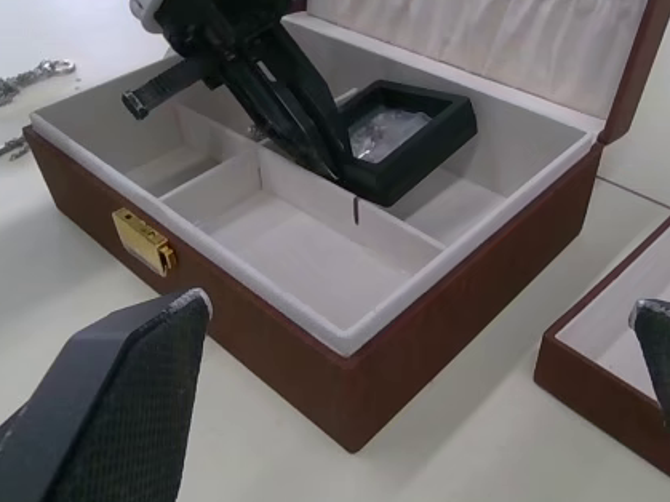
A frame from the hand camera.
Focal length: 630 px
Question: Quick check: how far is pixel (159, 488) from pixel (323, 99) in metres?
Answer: 0.243 m.

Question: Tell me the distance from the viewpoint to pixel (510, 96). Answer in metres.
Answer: 0.308 m.

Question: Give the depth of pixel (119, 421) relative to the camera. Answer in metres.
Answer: 0.070 m.

